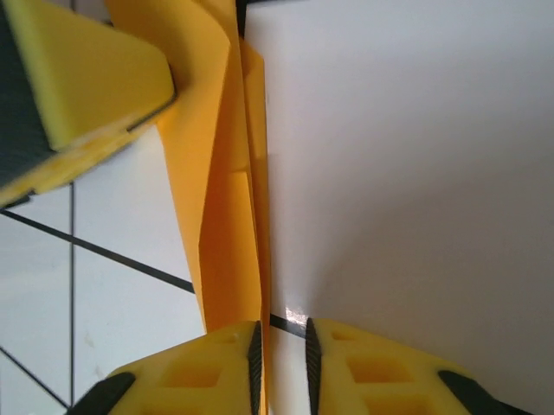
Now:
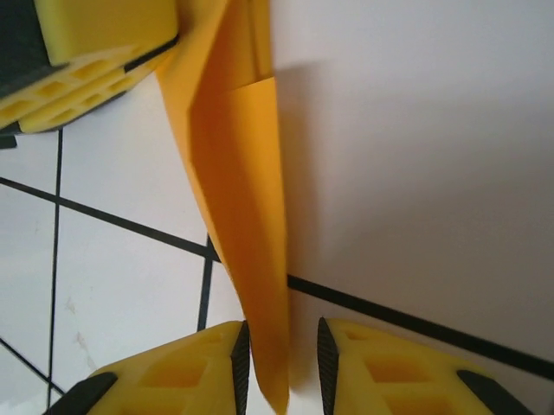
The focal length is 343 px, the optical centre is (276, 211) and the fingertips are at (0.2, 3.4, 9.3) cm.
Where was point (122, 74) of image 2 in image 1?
[125, 133]
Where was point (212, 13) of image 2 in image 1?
[210, 82]
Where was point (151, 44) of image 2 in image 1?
[150, 107]
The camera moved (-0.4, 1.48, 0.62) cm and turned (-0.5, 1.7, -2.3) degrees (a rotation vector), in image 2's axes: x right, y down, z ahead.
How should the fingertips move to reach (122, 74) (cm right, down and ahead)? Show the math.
Same point in image 1: (125, 133)
Lens distortion: small
Without the rotation = (125, 133) rotated by (0.5, -1.7, 2.3) degrees = (116, 122)
Parallax in y = 122 - 74 = 48 px
Pixels from centre = 122 - 211 = -89 px
Depth = (focal length * move down - pixels from centre * move ahead) / parallax = (343 * 1.48 - (-89) * 0.62) / 48 = (507.64 - (-55.18)) / 48 = 562.82 / 48 = 11.7 cm
Right of the camera = (x - centre x) * depth / focal length = (122 - 276) * 11.7 / 343 = -5.3 cm
Down from the camera = (y - centre y) * depth / focal length = (74 - 211) * 11.7 / 343 = -4.7 cm
Offset = (right, down, depth) - fingertips = (-5.3, -4.7, 11.7) - (0.2, 3.4, 9.3) = (-5.5, -8.1, 2.4) cm
Between the fingers? no
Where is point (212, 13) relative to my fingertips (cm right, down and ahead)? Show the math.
Same point in image 1: (210, 82)
Lens distortion: small
Without the rotation = (210, 82) rotated by (0.5, -1.7, 2.3) degrees = (204, 75)
Parallax in y = 75 - 13 = 62 px
Pixels from centre = 75 - 211 = -136 px
Depth = (focal length * move down - pixels from centre * move ahead) / parallax = (343 * 1.48 - (-136) * 0.62) / 62 = (507.64 - (-84.32)) / 62 = 591.96 / 62 = 9.5 cm
Right of the camera = (x - centre x) * depth / focal length = (212 - 276) * 9.5 / 343 = -1.8 cm
Down from the camera = (y - centre y) * depth / focal length = (13 - 211) * 9.5 / 343 = -5.5 cm
Offset = (right, down, depth) - fingertips = (-1.8, -5.5, 9.5) - (0.2, 3.4, 9.3) = (-2.0, -8.9, 0.2) cm
Between the fingers? no
